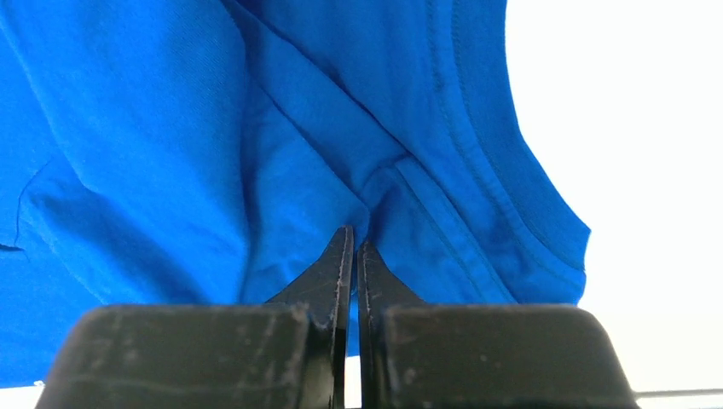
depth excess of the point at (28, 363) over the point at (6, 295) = 1.4 inches
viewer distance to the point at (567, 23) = 4.6 inches
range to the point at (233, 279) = 6.7 inches
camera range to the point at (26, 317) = 9.0 inches
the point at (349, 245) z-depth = 5.2 inches
